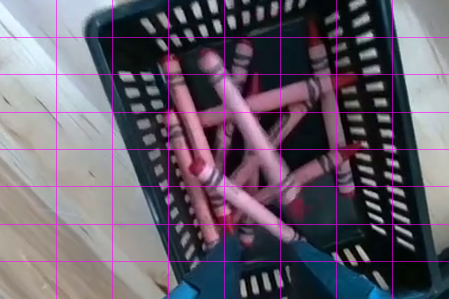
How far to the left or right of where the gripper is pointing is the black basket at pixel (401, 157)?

Roughly 5.9 cm to the right for the black basket at pixel (401, 157).

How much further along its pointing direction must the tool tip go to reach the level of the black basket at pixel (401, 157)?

Roughly 5.6 cm.

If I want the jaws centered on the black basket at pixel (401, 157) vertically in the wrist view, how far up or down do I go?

1.5 cm up in the tool frame.

